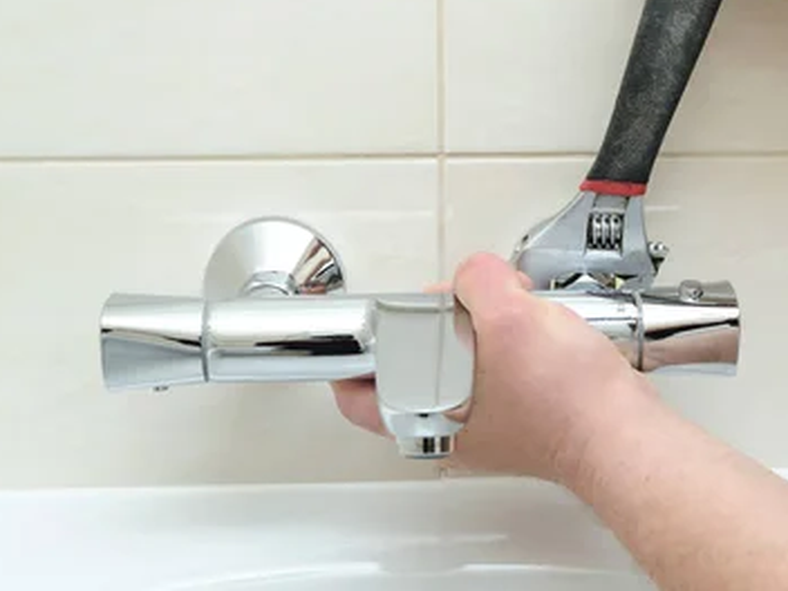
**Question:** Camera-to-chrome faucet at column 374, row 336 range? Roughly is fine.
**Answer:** 27 in

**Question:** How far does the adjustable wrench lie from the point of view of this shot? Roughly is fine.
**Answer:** 29 in

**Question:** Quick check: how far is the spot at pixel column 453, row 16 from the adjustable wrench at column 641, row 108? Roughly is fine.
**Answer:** 4 in

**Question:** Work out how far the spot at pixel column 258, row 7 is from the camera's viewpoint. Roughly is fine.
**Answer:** 30 in

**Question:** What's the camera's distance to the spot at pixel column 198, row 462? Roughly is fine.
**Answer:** 32 in

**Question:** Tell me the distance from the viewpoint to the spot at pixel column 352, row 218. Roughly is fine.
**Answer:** 31 in

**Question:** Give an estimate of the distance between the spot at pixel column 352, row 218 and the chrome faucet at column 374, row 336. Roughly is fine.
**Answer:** 5 in

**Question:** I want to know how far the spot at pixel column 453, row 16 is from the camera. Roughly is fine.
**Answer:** 30 in

